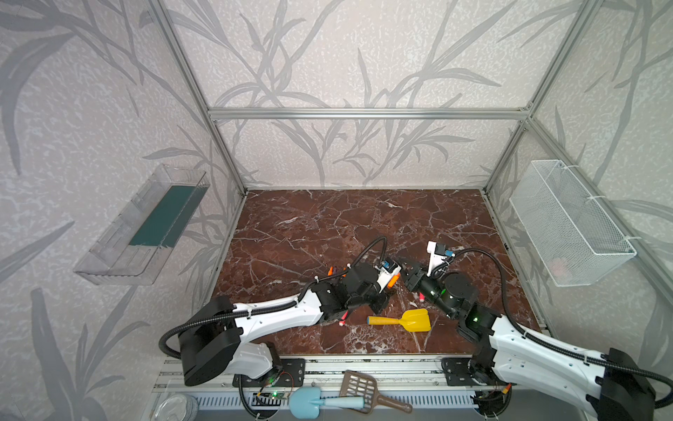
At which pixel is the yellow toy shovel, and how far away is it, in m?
(413, 320), 0.840 m
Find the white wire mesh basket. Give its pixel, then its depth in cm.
(571, 247), 78.4 cm
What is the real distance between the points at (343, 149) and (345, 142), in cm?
3.6
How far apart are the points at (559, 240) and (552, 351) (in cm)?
46.2
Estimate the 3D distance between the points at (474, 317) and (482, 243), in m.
0.524
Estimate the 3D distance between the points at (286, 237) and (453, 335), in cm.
70.4
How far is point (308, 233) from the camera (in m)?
1.079
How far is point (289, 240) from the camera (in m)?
1.055
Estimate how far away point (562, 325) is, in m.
0.843
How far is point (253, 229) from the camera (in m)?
1.091
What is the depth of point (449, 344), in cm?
80.9
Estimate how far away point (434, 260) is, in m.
0.675
